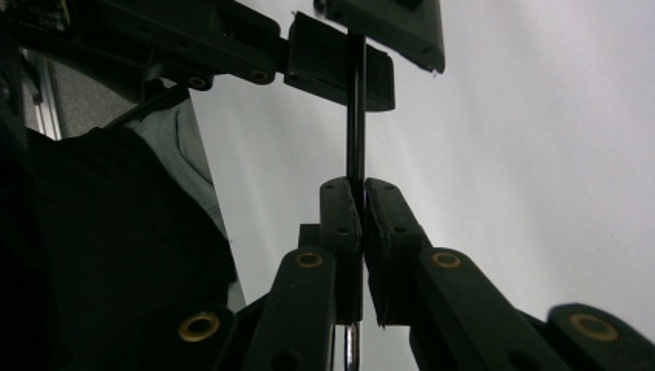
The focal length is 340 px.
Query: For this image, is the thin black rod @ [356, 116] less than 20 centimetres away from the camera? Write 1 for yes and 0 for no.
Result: 1
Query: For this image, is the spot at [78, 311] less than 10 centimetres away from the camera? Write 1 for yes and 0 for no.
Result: 0
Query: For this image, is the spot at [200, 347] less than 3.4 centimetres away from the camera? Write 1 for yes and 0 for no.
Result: 0
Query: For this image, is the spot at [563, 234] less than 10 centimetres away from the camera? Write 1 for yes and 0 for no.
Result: 0
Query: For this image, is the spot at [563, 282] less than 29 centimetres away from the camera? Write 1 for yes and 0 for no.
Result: 1
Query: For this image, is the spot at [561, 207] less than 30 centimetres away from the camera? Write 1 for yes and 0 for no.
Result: 1
